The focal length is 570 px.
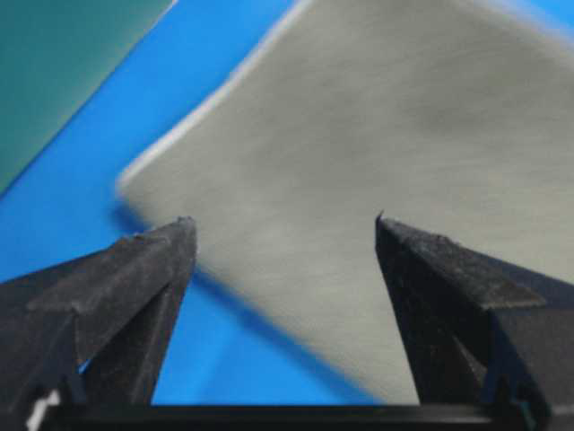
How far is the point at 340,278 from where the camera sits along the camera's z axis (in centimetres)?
24.3

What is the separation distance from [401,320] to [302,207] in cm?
12.3

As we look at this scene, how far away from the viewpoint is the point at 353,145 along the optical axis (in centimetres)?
27.0

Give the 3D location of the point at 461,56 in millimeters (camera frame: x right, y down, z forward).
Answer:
(95, -80, 294)

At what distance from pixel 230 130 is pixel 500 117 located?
0.432ft

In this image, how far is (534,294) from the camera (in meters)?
0.089

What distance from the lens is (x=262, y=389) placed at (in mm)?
228

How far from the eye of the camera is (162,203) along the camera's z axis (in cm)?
25.5

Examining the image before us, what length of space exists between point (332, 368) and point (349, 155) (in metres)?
0.097

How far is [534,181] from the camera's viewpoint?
265 millimetres

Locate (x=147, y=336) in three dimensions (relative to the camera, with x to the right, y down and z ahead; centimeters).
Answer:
(-2.8, 2.7, 12.5)

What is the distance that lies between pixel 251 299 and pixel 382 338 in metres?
0.056

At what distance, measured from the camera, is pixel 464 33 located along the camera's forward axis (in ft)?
0.984

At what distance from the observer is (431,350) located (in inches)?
4.83

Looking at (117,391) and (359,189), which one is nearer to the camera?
(117,391)

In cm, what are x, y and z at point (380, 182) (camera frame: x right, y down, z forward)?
(4.8, -1.3, 26.2)

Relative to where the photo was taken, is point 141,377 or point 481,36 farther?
point 481,36

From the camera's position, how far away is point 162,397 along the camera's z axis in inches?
8.89

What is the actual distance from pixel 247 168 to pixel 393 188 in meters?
0.067

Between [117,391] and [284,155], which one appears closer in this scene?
[117,391]

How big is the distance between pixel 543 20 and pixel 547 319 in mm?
277
